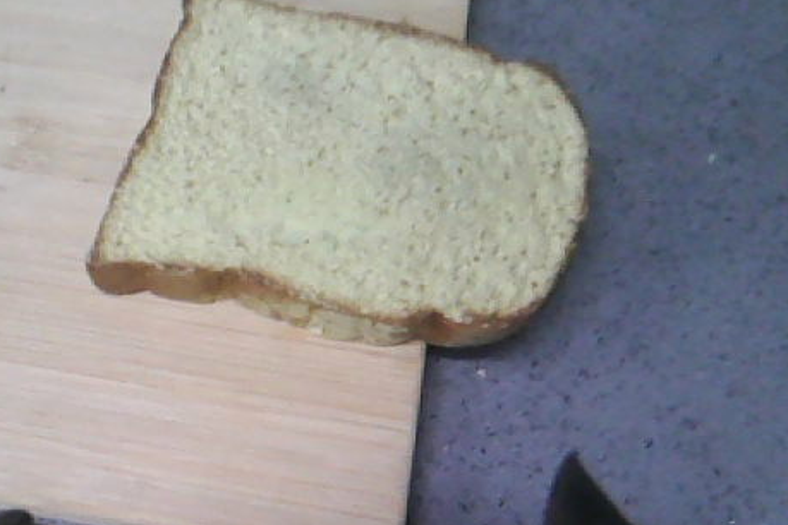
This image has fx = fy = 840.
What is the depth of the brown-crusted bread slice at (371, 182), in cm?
25.9
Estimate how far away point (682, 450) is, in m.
0.259
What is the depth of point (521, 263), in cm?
24.8
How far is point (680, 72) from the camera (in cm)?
31.7
